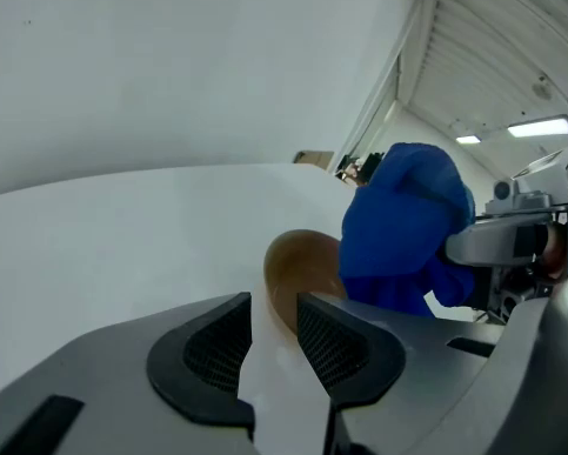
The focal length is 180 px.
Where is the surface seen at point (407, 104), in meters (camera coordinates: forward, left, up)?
(3.449, -3.264, 3.060)

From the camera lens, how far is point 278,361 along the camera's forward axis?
150 mm

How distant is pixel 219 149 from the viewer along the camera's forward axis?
0.43m

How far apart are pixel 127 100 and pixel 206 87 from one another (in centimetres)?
16.1

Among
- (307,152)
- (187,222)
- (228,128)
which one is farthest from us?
(307,152)

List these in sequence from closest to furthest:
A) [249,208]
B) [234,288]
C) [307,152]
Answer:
[234,288]
[249,208]
[307,152]

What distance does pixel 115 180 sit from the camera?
186 millimetres

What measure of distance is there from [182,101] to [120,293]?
1.135 ft

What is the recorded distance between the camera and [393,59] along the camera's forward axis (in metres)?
0.95

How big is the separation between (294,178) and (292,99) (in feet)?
1.04

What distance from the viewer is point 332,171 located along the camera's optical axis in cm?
158.9

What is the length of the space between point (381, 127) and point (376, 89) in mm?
3395

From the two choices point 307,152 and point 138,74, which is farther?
point 307,152

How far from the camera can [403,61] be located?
1633mm

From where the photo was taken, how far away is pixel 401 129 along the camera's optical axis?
12.155ft

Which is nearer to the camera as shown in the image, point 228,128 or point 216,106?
point 216,106

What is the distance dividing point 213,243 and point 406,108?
18.361ft

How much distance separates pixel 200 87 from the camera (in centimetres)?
27.1

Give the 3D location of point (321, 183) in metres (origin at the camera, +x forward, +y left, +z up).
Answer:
(0.489, -0.108, 0.122)

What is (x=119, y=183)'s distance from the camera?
187mm

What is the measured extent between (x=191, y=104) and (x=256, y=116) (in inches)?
8.66

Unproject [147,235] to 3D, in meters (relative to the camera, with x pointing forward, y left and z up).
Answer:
(0.170, 0.153, -0.013)

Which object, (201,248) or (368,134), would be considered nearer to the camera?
(201,248)
